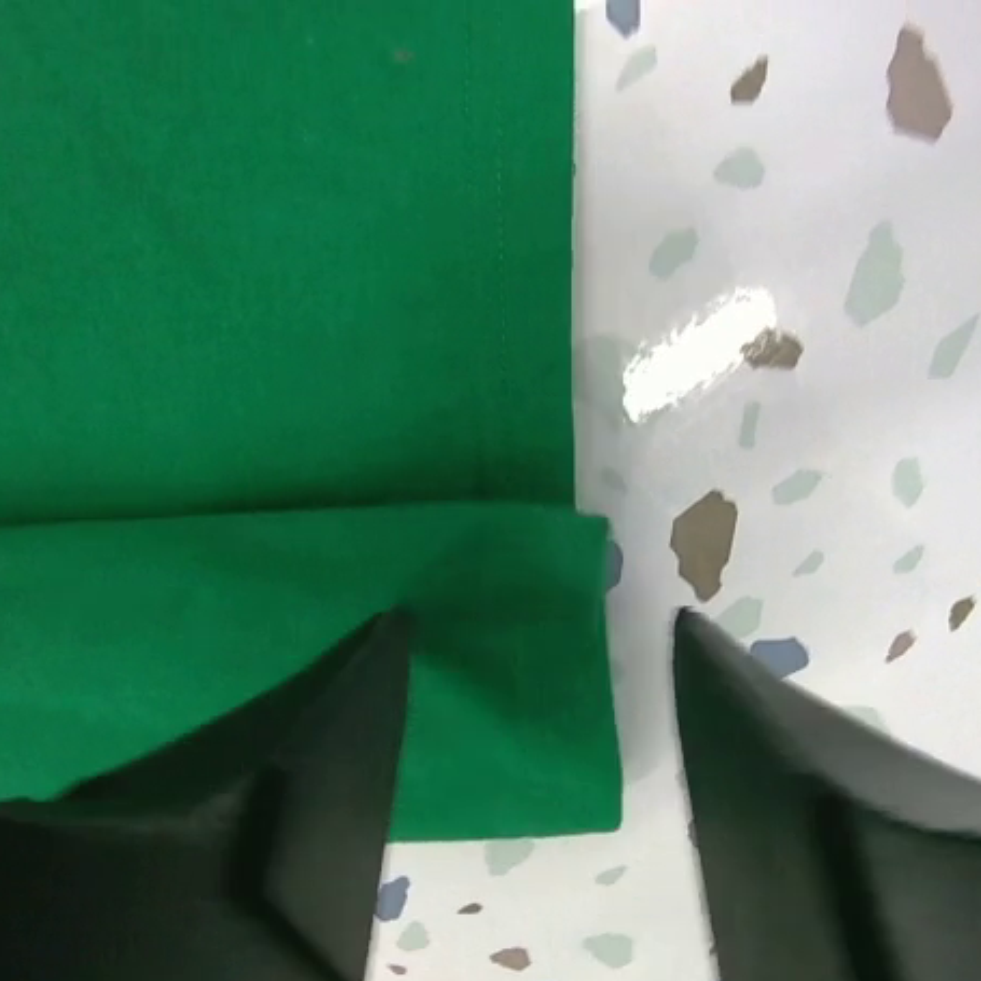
How far is the green cloth at (186, 259) from where the fingertips are? Tell me briefly.
Estimated at 100 mm.

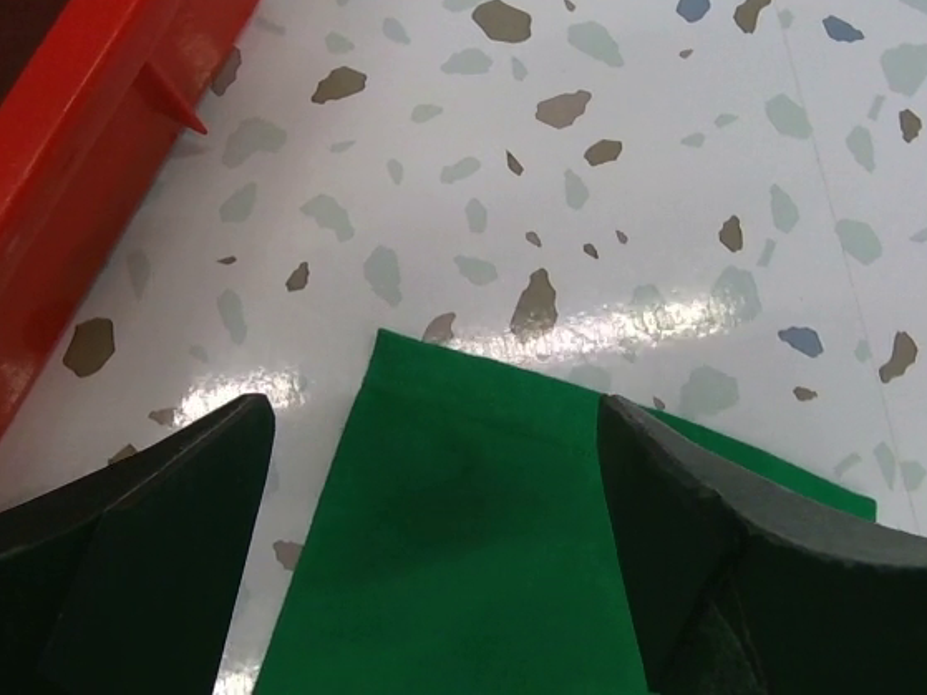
How far is the green cloth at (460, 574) from where the fingertips are? Tell me briefly.
Estimated at 76 mm.

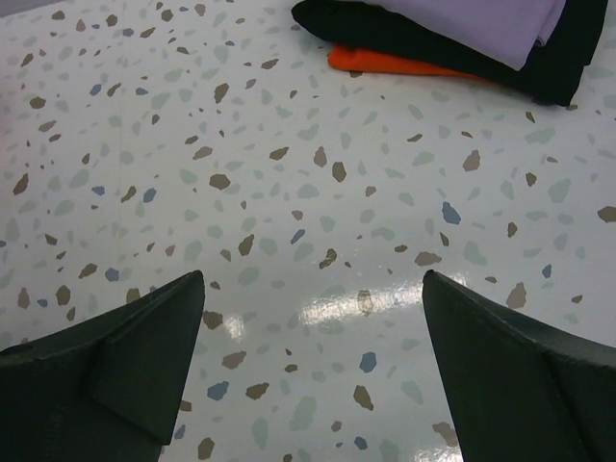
How far is the lavender t-shirt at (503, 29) from where the fingertips are? Tell me briefly.
Estimated at 265 mm.

